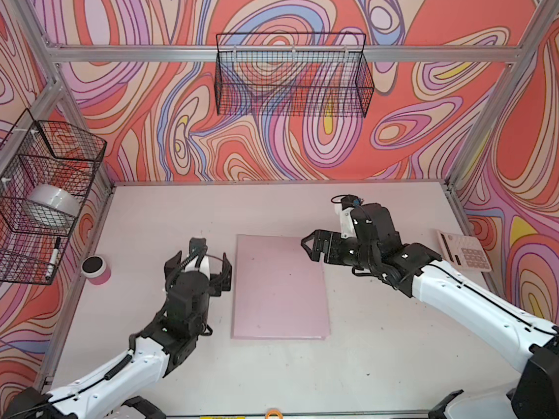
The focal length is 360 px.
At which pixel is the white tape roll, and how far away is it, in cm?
(46, 194), 76.5 cm
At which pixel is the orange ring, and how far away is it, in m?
(272, 411), 0.779 m
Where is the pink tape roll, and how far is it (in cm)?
(93, 267), 95.6 cm
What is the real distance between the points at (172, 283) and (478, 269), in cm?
83.4
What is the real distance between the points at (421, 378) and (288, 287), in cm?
37.5
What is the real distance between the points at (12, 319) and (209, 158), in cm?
69.4
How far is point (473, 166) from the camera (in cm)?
118.2
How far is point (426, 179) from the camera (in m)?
1.295
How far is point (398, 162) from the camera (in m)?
1.241
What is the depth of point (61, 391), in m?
0.456
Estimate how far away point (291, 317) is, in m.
0.916
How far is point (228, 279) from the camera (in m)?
0.776
